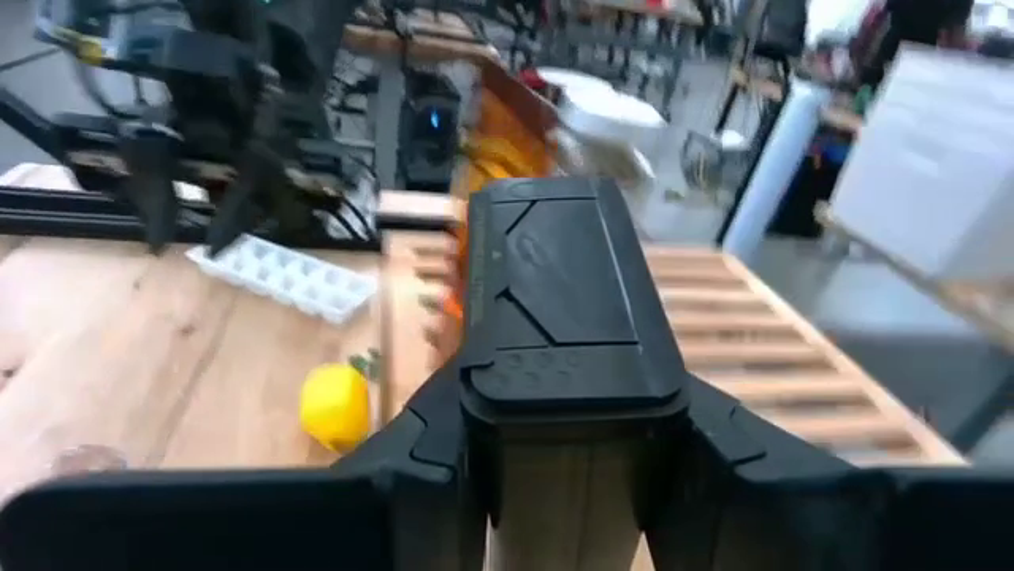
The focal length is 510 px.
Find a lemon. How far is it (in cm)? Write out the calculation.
Position in the image: (336, 390)
Edge pixels: (335, 365), (335, 449)
Apparent size = 449 − 365 = 84 px
True size ≈ 6.0 cm
Distance = focal length × true size / apparent size = 510 × 6.0 / 84 = 36.4 cm
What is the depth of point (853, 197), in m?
0.995
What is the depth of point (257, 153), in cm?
34.7
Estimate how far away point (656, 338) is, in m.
0.079
